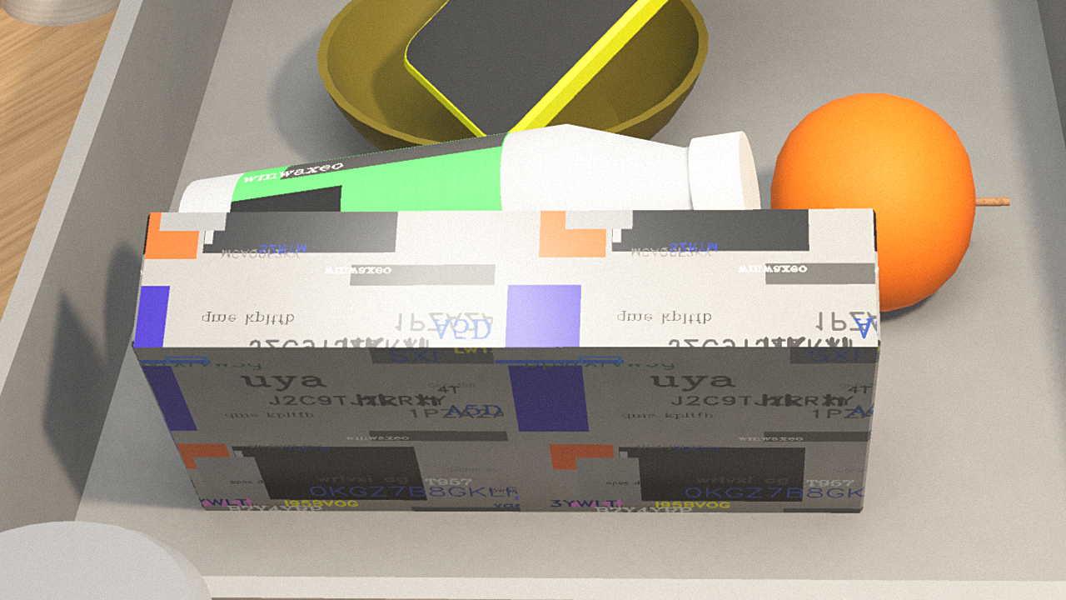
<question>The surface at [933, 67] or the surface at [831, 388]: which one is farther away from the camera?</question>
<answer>the surface at [933, 67]</answer>
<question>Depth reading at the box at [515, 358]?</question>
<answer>61.0 centimeters</answer>
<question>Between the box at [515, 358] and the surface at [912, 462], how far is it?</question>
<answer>14.2 centimeters</answer>
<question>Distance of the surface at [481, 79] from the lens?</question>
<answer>77.4 centimeters</answer>
